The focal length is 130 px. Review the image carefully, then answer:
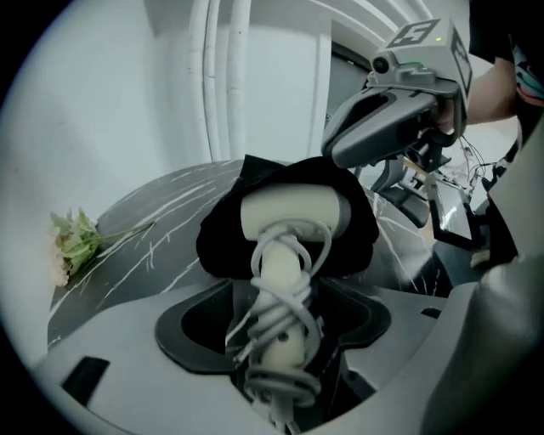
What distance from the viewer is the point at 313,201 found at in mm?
105

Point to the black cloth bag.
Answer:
[216, 242]

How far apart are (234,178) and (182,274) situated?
10.25 inches

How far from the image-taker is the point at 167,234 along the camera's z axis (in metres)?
0.17

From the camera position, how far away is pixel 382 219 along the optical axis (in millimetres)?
208

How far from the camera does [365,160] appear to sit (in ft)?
0.26

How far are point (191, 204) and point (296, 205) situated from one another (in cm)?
22.1

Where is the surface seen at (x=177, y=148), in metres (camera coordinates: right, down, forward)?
(-0.587, -0.423, 0.618)

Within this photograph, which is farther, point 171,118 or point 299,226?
point 171,118

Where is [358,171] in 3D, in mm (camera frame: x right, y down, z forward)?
(1191, -656, 1567)

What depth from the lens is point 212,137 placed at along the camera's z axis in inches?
21.06

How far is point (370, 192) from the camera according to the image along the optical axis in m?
0.30

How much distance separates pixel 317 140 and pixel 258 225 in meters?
1.06

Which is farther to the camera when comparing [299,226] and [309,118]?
[309,118]

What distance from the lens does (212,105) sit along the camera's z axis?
0.44 m

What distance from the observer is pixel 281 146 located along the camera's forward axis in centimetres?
85.0

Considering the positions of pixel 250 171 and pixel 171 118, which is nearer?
pixel 250 171

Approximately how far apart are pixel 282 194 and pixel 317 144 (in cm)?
103.9

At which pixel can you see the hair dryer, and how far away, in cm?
(294, 213), 10.4 cm
